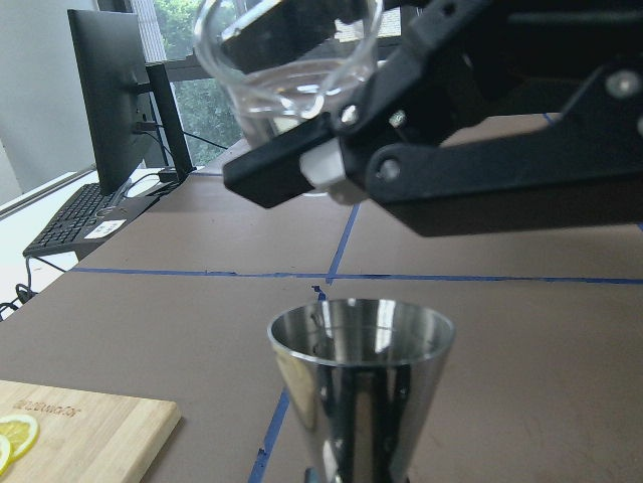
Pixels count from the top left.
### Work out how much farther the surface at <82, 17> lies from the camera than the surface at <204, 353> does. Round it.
It's 30 centimetres farther away.

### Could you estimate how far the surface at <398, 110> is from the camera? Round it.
Approximately 11 centimetres.

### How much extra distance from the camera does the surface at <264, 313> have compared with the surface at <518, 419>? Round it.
Something like 17 centimetres.

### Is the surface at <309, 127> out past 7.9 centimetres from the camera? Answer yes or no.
Yes

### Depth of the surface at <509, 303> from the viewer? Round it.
It's roughly 51 centimetres from the lens.

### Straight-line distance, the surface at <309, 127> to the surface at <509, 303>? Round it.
The distance is about 44 centimetres.

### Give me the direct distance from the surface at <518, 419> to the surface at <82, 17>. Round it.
I'd say 87 centimetres.

